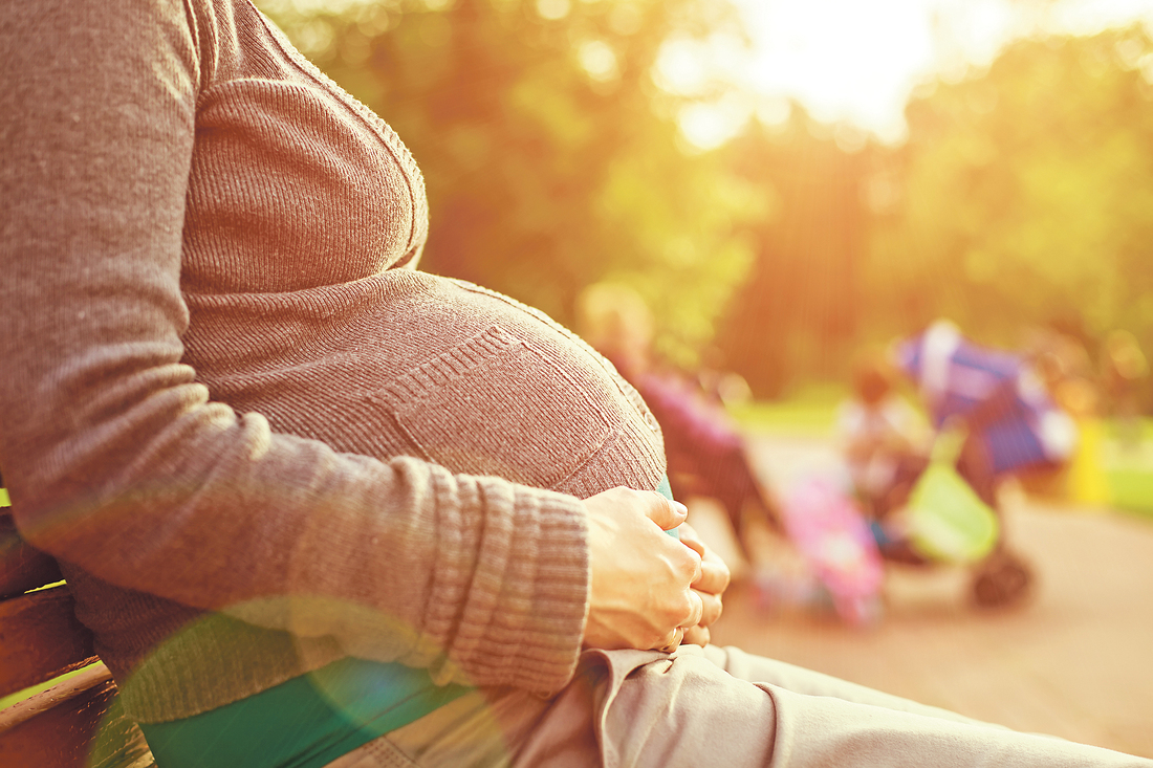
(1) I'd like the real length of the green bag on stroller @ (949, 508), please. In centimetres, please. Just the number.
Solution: 42
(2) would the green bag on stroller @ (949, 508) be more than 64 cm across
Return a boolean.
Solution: false
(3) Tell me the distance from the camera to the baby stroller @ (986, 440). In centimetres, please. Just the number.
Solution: 377
